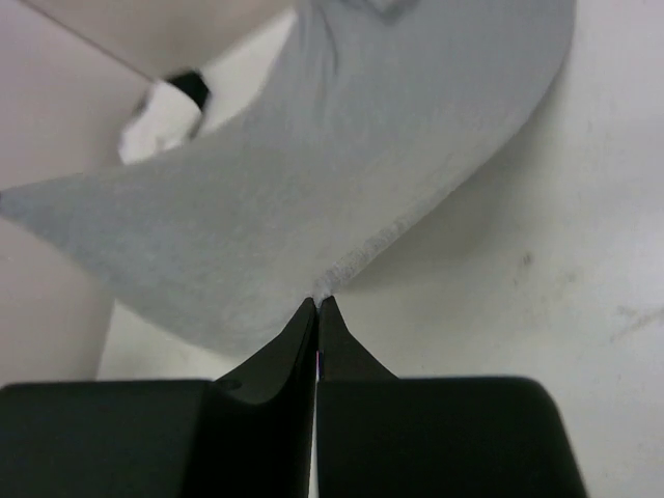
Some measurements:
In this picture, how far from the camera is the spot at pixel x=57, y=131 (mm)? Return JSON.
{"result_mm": 759}
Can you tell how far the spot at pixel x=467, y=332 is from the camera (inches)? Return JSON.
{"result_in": 12}
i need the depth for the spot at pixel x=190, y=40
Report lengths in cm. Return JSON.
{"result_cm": 79}
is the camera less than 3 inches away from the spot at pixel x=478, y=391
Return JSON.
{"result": true}
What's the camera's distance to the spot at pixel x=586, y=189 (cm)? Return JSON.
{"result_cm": 28}
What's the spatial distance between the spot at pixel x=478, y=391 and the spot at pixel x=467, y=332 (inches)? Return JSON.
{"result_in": 11}
